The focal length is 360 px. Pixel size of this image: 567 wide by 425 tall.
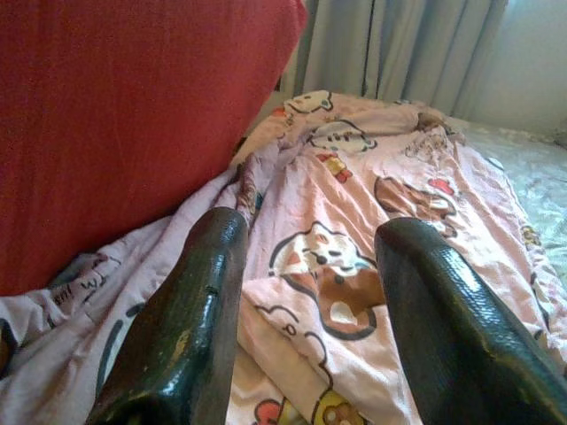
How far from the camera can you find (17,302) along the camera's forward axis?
14.84 inches

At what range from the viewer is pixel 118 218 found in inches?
19.77

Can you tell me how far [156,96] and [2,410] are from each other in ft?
1.148

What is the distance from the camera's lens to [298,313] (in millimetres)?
441

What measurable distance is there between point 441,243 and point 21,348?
45.0 centimetres

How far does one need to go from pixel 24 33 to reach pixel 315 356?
395mm

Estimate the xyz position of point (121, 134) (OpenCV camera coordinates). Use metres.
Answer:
(-0.182, -0.088, 0.394)

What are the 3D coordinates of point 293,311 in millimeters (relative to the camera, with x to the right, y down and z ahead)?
(9, 121, 445)

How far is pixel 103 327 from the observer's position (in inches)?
15.60

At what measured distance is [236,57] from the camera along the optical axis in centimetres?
53.3

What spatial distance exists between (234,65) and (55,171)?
30.7 centimetres

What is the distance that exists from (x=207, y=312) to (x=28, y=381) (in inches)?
16.37

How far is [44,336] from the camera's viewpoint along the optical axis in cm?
39.1

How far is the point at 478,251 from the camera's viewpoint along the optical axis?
0.714 m

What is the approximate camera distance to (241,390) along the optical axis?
1.333ft

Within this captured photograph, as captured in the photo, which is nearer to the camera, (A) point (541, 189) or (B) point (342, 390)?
(B) point (342, 390)

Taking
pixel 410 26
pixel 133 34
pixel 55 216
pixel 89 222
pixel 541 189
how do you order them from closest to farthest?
pixel 133 34 → pixel 55 216 → pixel 89 222 → pixel 541 189 → pixel 410 26

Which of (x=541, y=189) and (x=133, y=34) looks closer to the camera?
(x=133, y=34)

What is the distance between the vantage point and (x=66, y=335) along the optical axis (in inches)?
15.55

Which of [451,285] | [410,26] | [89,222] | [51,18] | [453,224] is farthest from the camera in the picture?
[410,26]

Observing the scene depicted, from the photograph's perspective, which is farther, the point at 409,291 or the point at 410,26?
the point at 410,26

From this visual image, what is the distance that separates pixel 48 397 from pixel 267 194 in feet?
1.670

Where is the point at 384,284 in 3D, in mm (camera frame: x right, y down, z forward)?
(28, 21, 105)
